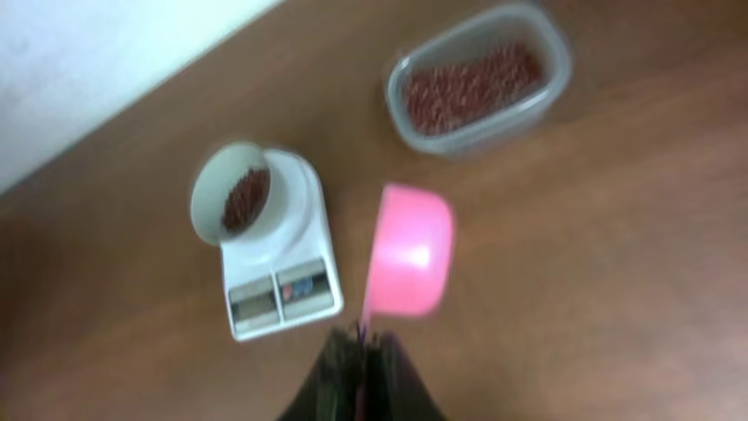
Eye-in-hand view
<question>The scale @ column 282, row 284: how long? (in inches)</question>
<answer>Approximately 8.6 in</answer>
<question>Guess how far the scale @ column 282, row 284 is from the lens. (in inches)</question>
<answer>Approximately 17.0 in</answer>
